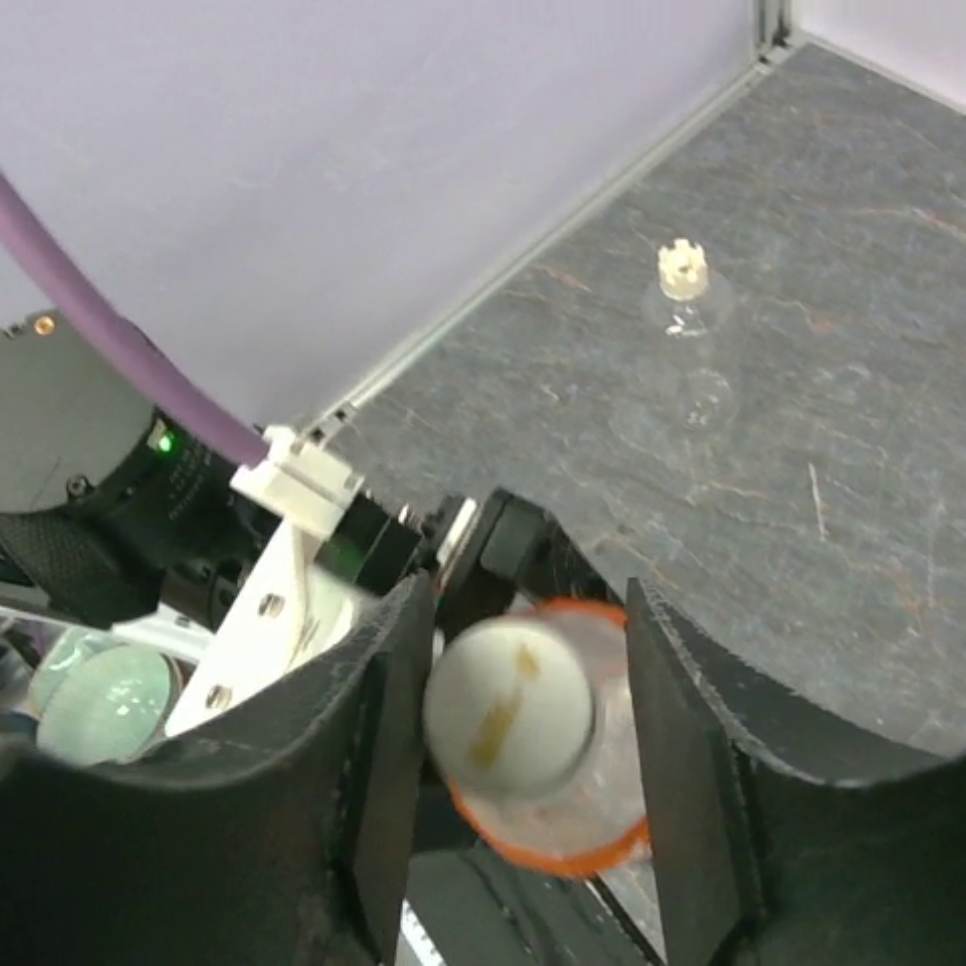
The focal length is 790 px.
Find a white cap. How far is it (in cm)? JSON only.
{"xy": [510, 703], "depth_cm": 14.3}
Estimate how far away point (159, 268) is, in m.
0.638
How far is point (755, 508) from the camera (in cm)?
63.6
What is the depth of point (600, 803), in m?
0.152
